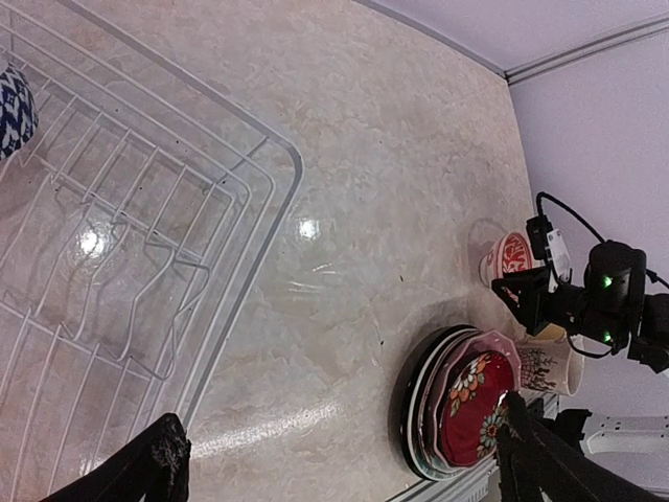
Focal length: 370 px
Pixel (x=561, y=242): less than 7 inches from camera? No
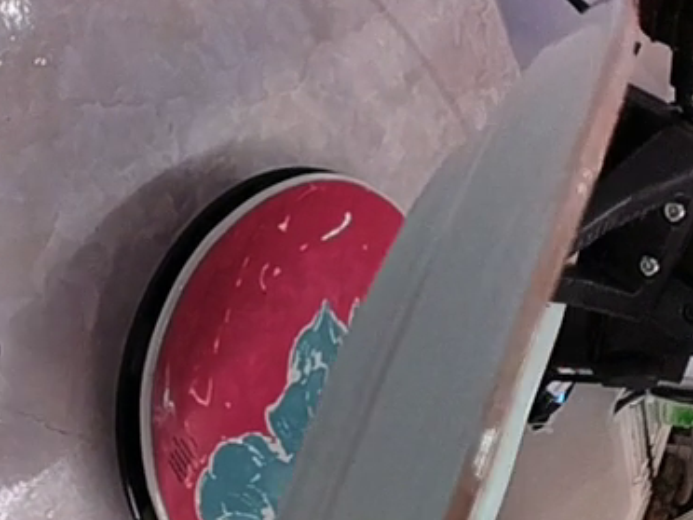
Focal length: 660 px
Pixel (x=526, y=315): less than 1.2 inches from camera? No
